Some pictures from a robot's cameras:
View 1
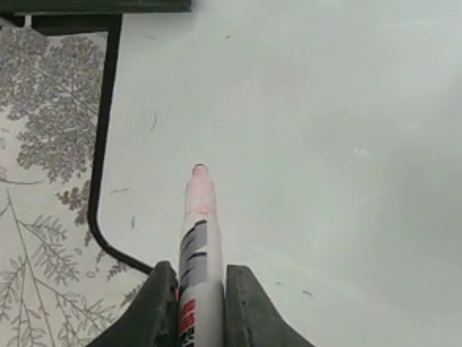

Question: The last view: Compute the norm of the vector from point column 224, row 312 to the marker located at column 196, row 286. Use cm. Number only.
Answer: 1.3

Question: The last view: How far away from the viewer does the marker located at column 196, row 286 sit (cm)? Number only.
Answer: 14.0

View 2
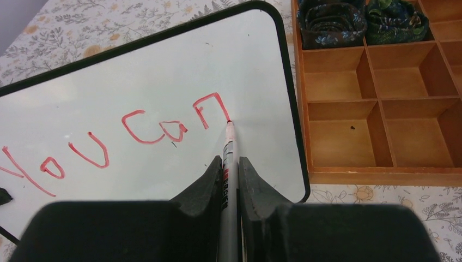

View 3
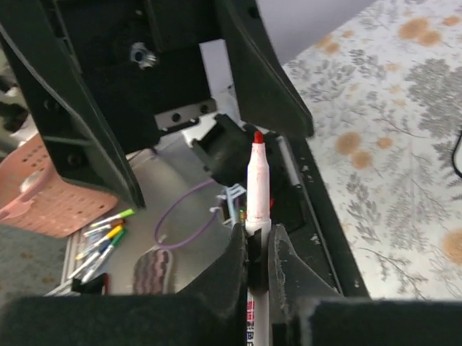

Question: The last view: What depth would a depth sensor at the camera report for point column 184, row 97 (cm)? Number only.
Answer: 23.7

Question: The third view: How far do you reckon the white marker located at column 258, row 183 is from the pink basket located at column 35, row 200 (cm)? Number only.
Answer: 72.0

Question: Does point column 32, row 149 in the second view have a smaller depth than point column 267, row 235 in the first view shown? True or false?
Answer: true

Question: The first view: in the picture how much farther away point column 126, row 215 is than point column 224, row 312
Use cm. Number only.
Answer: 21.0

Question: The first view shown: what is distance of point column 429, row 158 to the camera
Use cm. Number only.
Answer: 26.5

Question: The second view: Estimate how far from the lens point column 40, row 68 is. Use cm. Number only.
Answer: 48.4

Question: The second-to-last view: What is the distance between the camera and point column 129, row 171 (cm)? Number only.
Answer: 20.9

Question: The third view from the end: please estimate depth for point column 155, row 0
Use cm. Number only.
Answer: 27.0

